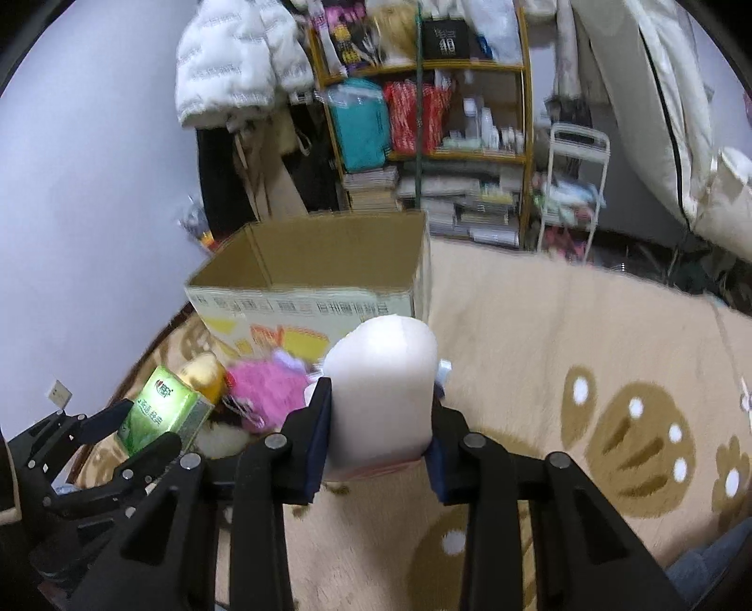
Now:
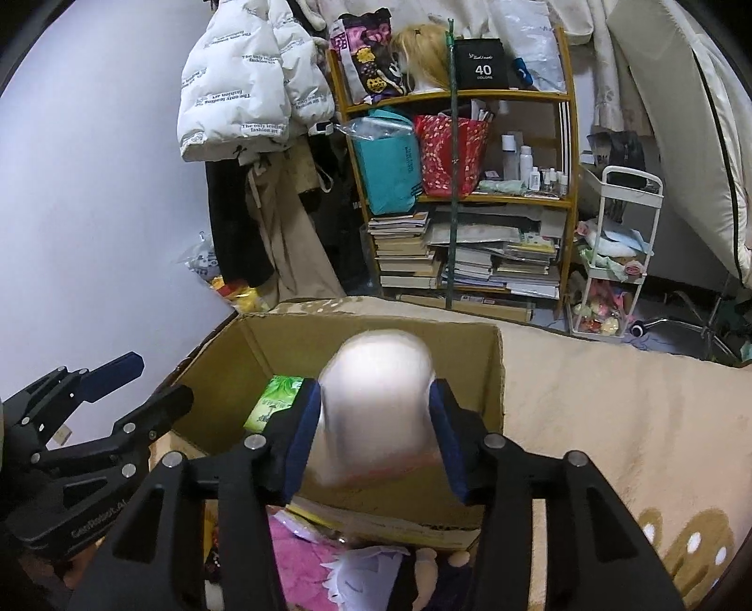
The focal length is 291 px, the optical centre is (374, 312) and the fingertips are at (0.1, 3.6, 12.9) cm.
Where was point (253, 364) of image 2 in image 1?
[254, 269]
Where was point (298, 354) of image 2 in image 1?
[293, 256]
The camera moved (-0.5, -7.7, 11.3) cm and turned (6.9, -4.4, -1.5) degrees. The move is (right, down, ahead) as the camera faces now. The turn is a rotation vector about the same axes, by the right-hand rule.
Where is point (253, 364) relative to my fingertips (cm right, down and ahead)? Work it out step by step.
Match in image 1: (254, 269)
Lens distortion: too large to triangulate
Depth ≈ 29.1 cm
Right of the camera ≈ -13.1 cm
Down from the camera ≈ 5.7 cm
Offset = (right, down, depth) − fingertips = (-13.1, 5.7, 29.1) − (0.1, 3.6, 12.9) = (-13.2, 2.1, 16.2) cm
Would closing now pinch that exact spot? no
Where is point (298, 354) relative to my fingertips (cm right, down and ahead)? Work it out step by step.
Match in image 1: (293, 256)
Lens distortion: too large to triangulate
Depth ≈ 28.1 cm
Right of the camera ≈ -7.6 cm
Down from the camera ≈ 4.3 cm
Offset = (right, down, depth) − fingertips = (-7.6, 4.3, 28.1) − (0.1, 3.6, 12.9) = (-7.7, 0.7, 15.2) cm
Would closing now pinch that exact spot? no
